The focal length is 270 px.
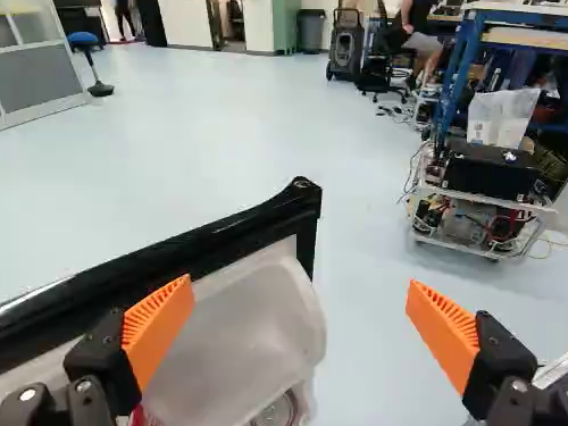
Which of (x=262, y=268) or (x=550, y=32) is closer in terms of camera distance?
(x=262, y=268)

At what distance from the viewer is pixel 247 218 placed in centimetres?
21.5

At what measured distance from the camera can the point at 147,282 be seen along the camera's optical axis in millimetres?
182

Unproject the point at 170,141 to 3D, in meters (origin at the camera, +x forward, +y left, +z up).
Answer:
(2.452, 0.973, 0.616)

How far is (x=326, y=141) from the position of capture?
2.44 m

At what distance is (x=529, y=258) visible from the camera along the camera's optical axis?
4.037 ft

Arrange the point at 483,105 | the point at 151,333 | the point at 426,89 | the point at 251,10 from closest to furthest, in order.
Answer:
the point at 151,333 < the point at 483,105 < the point at 426,89 < the point at 251,10

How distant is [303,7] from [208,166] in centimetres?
652.7

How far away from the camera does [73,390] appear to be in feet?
0.33

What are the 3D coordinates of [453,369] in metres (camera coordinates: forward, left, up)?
(0.120, -0.081, -0.075)

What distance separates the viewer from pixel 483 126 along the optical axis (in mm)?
1176

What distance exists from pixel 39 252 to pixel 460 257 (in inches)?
80.22

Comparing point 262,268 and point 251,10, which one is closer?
point 262,268

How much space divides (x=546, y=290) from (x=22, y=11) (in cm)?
453.5

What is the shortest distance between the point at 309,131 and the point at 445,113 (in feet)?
3.96

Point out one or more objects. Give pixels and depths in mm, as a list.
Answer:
- white door shelf [252,322]: 248 mm
- wheeled cart [474,225]: 1160 mm

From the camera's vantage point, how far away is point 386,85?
392.8 cm

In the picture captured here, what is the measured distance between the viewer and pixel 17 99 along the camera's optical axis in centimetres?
280.6
